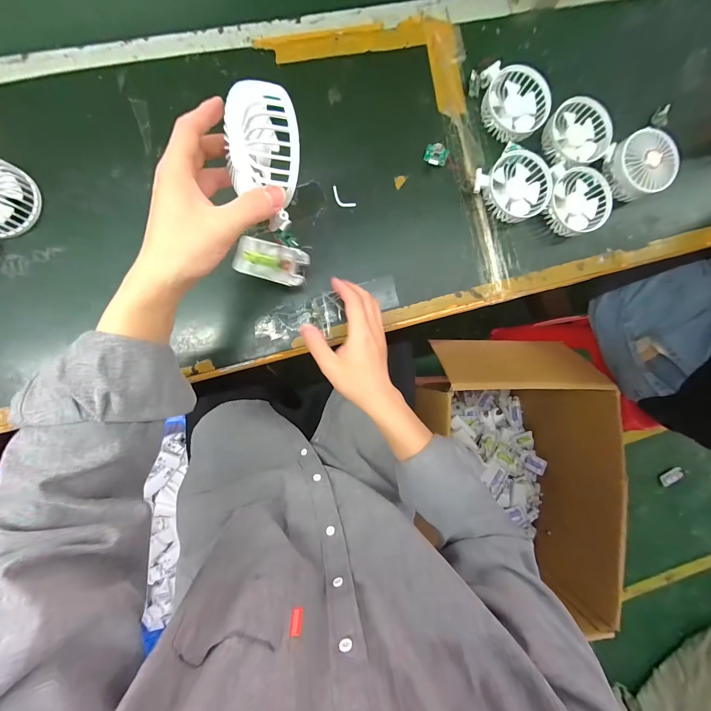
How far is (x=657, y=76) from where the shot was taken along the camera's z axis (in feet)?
1.53

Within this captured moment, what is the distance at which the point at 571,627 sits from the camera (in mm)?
282

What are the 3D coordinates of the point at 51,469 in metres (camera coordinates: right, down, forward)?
(-0.227, 0.085, 0.226)

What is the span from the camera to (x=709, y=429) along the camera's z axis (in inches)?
22.40

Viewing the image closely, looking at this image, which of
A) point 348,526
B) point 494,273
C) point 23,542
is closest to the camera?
point 23,542

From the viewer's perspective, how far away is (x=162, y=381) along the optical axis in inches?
10.48

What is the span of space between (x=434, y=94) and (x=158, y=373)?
50.1 cm

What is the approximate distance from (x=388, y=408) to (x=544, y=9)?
62.0 centimetres

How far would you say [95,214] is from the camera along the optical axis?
37.8 centimetres

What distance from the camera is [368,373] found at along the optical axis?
34.2 cm

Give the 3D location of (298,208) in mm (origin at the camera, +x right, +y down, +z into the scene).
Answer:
(-77, -198, 408)

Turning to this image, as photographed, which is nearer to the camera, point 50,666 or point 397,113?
point 50,666

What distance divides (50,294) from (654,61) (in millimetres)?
925

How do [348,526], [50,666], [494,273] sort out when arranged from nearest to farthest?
[50,666], [348,526], [494,273]

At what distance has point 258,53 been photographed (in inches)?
15.55

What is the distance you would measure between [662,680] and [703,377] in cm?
148.8

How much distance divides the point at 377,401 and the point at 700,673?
188.5cm

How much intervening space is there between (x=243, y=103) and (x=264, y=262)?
0.17 m

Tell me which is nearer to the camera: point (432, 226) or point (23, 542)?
point (23, 542)

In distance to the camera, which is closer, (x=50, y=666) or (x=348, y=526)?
(x=50, y=666)

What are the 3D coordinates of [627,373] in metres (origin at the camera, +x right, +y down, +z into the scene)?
(0.607, 0.040, 0.676)

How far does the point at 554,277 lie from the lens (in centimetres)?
44.5

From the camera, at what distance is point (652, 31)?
457 millimetres
